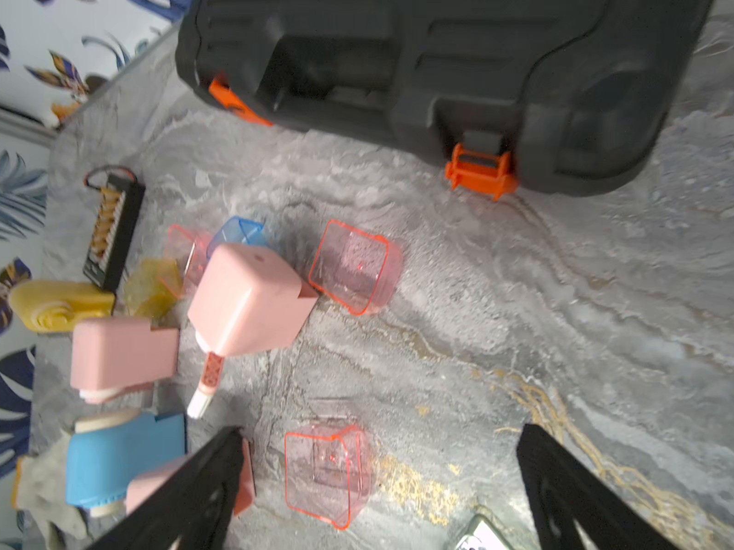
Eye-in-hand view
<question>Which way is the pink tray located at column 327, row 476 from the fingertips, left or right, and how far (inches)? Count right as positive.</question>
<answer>-1.9</answer>
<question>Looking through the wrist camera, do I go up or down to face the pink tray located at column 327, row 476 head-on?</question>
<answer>down</answer>
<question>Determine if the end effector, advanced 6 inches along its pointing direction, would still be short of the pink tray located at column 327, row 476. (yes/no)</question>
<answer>No.</answer>
